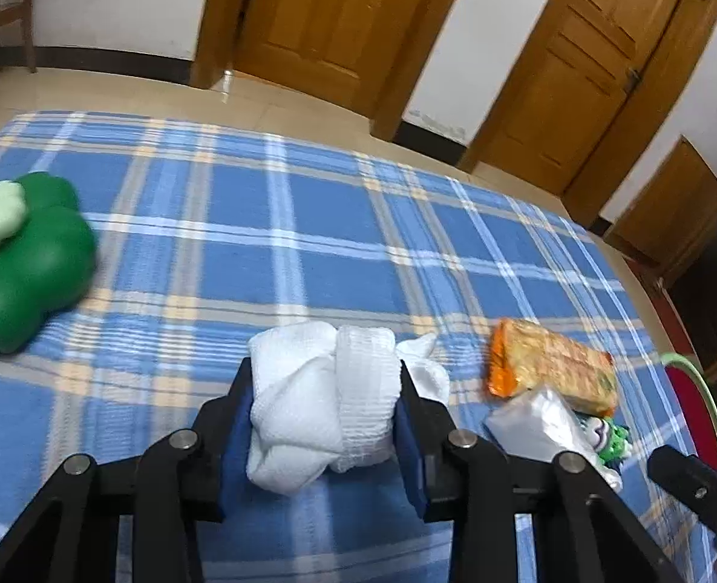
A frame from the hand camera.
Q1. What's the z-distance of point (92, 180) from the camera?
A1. 16.3 cm, roughly.

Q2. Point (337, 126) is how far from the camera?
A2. About 156.2 cm from the camera.

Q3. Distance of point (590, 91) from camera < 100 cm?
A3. No

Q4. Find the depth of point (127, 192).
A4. Point (127, 192) sits about 16.7 cm away.

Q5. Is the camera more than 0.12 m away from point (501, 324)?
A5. Yes

